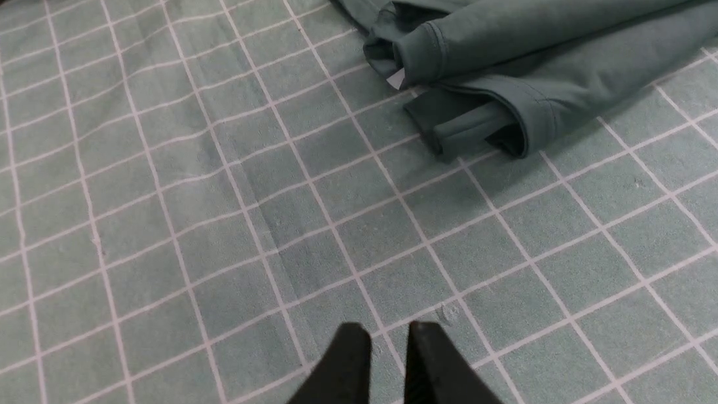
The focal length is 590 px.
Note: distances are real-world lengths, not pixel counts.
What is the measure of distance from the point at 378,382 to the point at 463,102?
7.44 inches

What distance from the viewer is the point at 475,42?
37.6 cm

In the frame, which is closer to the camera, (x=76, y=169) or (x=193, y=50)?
(x=76, y=169)

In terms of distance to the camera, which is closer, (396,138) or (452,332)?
(452,332)

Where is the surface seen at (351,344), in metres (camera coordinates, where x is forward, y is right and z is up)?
(0.103, -0.001, -0.025)

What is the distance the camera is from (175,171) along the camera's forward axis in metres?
0.419

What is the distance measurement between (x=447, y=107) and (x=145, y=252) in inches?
8.61

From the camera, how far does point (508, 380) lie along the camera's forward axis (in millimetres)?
308

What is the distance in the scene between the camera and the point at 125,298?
1.211 ft

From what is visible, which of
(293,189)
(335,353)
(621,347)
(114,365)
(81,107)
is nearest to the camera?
(335,353)

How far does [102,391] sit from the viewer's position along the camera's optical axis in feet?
1.111

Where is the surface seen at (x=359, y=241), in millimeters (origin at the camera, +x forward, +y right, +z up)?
(367, 0, -25)

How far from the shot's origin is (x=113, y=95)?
469 millimetres

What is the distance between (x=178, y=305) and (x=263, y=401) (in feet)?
0.275

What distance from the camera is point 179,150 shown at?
0.429 m

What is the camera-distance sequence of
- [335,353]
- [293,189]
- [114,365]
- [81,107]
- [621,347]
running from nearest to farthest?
[335,353] < [621,347] < [114,365] < [293,189] < [81,107]

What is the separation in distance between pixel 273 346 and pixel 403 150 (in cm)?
15.6

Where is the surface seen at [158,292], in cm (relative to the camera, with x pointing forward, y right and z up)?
(36.8, -12.3, -5.6)

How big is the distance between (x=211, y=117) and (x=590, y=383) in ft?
1.019

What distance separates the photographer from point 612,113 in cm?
39.4

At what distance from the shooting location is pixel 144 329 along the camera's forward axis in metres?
0.356

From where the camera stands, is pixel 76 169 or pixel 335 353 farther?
pixel 76 169

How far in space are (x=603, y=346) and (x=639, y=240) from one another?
7.1 centimetres
